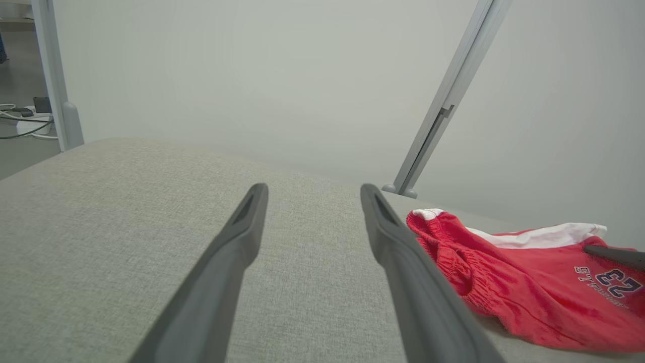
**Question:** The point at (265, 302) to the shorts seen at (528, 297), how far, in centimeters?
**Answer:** 25.0 centimeters

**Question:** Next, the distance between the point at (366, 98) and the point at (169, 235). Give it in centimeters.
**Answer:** 53.8 centimeters

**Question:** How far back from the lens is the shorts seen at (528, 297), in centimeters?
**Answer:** 23.1 centimeters

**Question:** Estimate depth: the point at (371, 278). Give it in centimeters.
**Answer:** 24.5 centimeters

